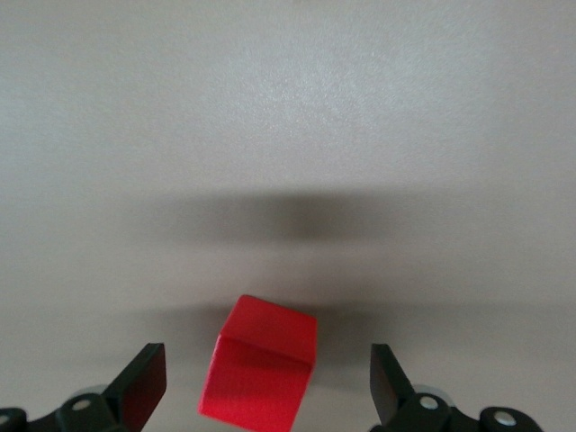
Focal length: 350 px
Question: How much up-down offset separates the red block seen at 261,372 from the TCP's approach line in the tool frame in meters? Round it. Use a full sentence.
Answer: The gripper's vertical error to the red block seen at 261,372, expressed in its own frame, is 0.01 m down.

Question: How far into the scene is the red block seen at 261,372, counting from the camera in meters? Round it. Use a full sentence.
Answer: The z-distance from the camera to the red block seen at 261,372 is 0.17 m.

